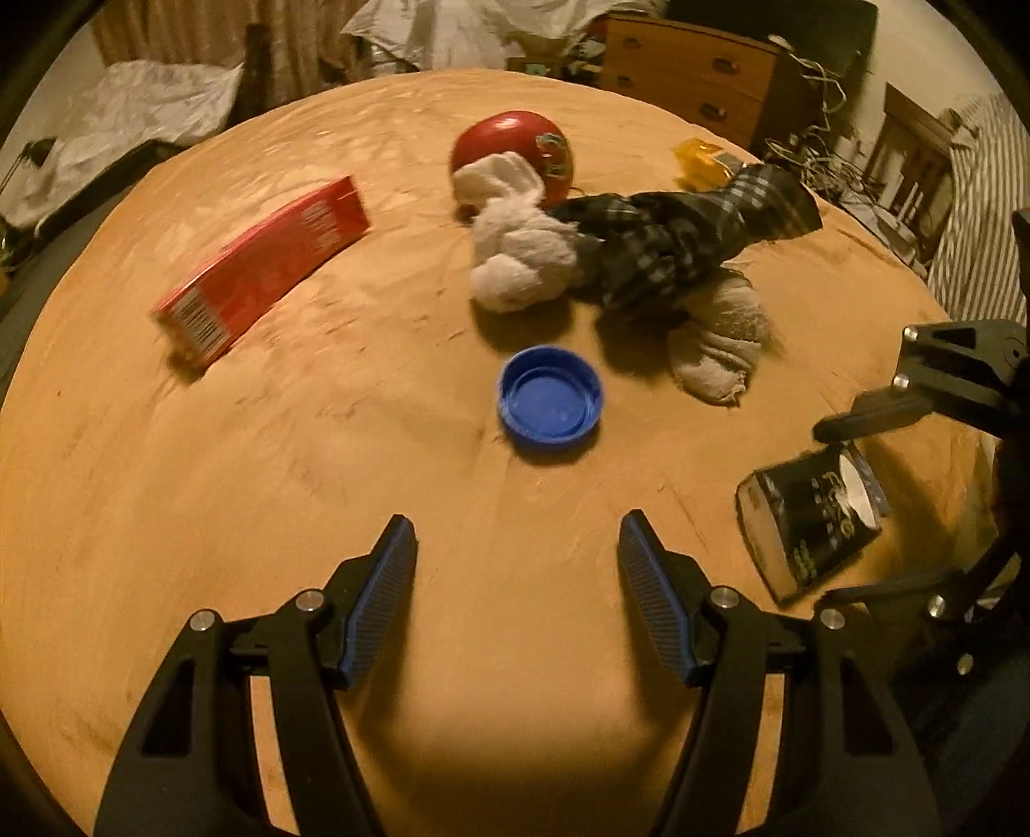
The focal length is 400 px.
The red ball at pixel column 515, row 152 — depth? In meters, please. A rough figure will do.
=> 0.17
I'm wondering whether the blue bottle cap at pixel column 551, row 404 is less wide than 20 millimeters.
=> No.
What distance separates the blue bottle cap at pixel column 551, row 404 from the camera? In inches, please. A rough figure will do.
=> 6
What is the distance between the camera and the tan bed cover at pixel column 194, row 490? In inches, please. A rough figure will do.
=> 4
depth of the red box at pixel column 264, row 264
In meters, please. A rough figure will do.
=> 0.15
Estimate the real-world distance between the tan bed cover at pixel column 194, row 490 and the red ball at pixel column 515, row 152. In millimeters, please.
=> 217
